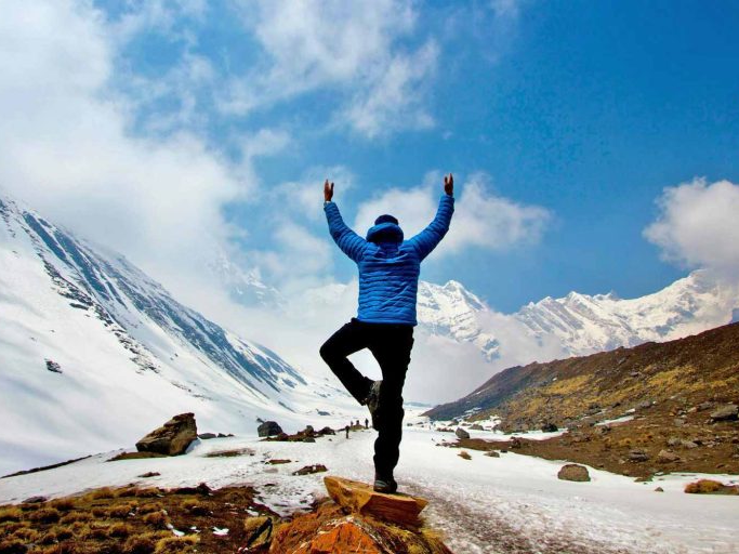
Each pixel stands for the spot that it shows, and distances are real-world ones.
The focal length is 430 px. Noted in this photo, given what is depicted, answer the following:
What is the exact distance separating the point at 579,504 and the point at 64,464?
107ft

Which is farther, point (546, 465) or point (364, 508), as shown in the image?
point (546, 465)

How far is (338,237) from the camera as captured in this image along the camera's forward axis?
627cm

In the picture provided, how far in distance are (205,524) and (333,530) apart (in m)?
4.95

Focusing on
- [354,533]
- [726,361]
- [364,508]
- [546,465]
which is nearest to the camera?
[354,533]

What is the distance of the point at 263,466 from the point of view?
1588cm

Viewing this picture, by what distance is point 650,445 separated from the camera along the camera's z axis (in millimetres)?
22123

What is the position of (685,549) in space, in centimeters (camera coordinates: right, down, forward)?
(371, 319, 494)

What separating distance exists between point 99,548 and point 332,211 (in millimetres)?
5897

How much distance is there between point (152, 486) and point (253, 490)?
4.58 meters

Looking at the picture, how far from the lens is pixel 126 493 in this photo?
11290mm

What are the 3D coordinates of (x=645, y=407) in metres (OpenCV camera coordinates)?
(22.85, 10.76, 34.94)

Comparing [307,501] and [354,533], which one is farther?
[307,501]

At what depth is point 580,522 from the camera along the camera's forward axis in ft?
21.3

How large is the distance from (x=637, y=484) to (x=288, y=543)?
51.3 feet

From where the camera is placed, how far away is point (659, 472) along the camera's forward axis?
17523 millimetres

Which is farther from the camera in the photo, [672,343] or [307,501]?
[672,343]

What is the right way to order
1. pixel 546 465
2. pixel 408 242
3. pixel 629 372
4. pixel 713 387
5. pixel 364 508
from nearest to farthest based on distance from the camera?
1. pixel 364 508
2. pixel 408 242
3. pixel 546 465
4. pixel 713 387
5. pixel 629 372

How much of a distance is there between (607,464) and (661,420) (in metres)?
9.54

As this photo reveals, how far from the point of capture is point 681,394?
112 ft

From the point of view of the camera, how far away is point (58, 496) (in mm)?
14165

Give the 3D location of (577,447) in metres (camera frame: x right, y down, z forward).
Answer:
(13.42, 10.97, 27.42)

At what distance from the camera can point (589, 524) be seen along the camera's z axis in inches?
251
